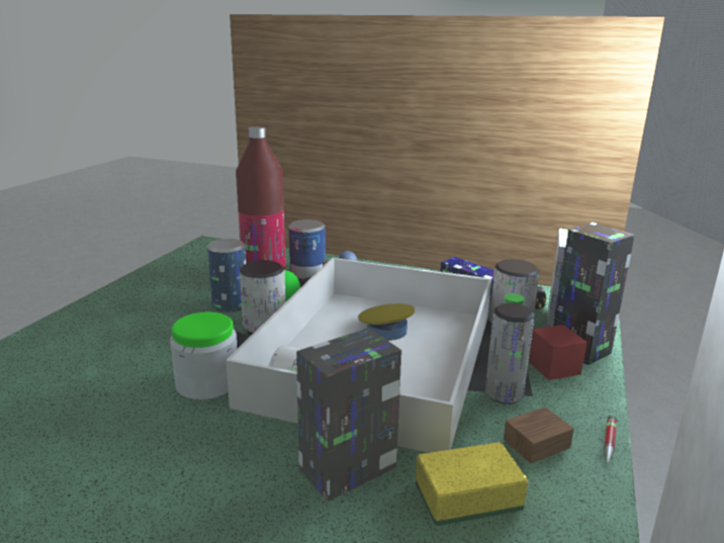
the sponge seen at (470,483) z distance from camera:
63 cm
farther object (the spot at pixel (283,427) | the spot at pixel (544,265)):
the spot at pixel (544,265)
depth at the box seen at (594,285):
89 cm
range to the block seen at (556,352):
87 cm
camera range to the spot at pixel (632,534):
62 cm
